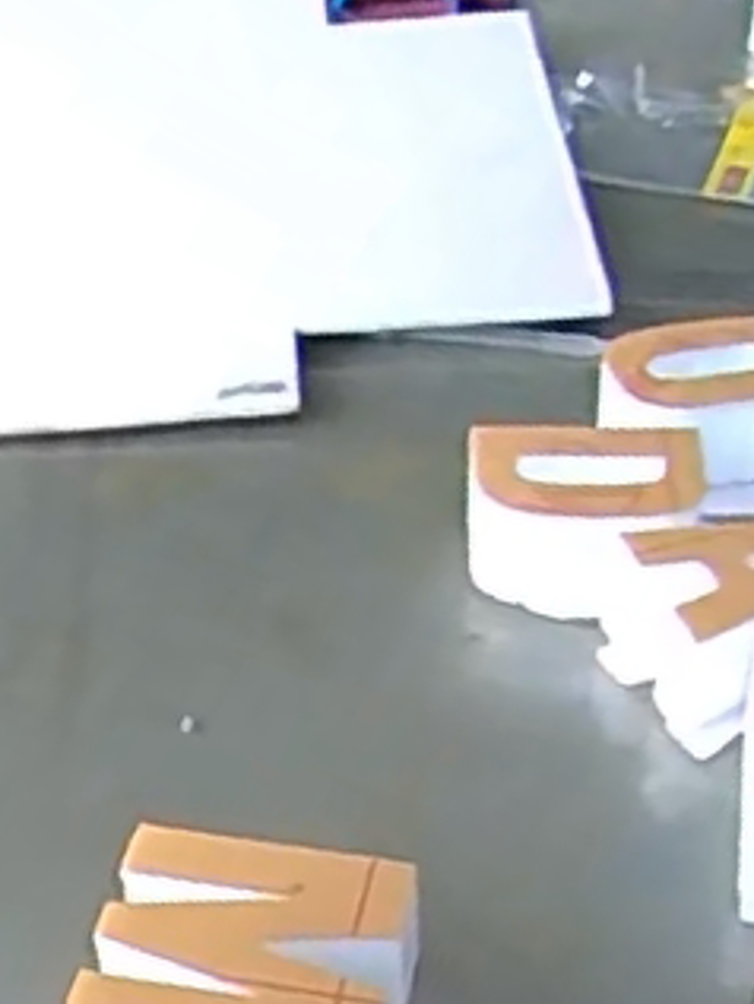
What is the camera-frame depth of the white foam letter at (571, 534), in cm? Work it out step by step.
Edges: (465, 513), (700, 513)
Actual size across the view ≈ 8.6 cm
Apparent size = 700 - 465 = 235 px
Focal length ≈ 1800 px
Depth = focal length × actual size / apparent size = 1800 × 8.6 / 235 = 65.9 cm
